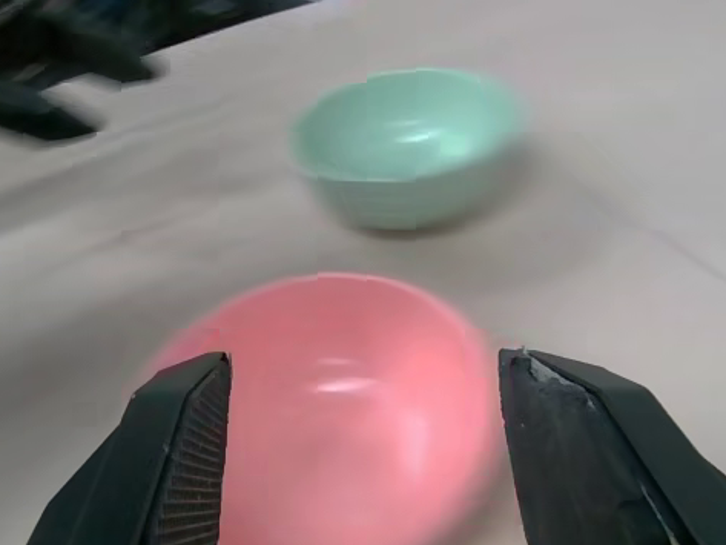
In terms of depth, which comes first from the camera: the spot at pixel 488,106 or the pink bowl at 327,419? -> the pink bowl at 327,419
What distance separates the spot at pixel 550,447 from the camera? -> approx. 84 mm
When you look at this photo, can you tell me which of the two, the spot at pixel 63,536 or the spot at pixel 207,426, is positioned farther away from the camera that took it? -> the spot at pixel 207,426
